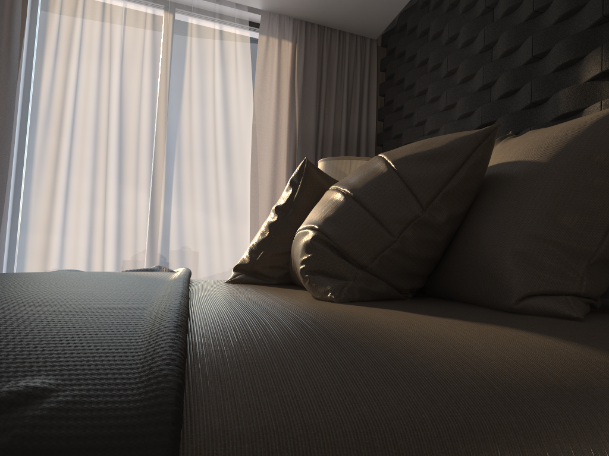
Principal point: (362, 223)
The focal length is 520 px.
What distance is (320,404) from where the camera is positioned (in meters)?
0.51

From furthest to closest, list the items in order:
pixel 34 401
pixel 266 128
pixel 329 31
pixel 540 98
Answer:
pixel 329 31 → pixel 266 128 → pixel 540 98 → pixel 34 401

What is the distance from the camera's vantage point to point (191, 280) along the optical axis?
1665 millimetres

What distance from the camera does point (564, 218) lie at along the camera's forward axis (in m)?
1.02

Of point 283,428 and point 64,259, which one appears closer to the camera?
point 283,428

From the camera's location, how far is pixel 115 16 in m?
3.46

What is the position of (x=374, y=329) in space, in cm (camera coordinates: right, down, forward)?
(2, 15, 74)

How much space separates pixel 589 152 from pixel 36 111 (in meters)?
3.32

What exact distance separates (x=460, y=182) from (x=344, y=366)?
65cm

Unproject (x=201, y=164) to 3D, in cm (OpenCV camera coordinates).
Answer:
(-112, -41, 365)

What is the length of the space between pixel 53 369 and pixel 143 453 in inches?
5.4

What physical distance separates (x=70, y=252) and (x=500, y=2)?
2863 mm

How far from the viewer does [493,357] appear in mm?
659

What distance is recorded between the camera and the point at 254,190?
12.4ft

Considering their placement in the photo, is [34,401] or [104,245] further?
[104,245]

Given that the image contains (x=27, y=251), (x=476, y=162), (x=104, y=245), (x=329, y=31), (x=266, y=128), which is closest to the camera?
(x=476, y=162)

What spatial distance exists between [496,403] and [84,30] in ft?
12.0

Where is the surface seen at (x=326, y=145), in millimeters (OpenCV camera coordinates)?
(-272, -596, 4041)

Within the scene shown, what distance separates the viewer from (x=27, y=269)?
3.13 metres

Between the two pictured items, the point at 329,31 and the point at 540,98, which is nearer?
the point at 540,98

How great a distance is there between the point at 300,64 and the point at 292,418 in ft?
12.3

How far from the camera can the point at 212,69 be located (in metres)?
3.69

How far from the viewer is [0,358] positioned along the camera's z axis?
1.56 feet
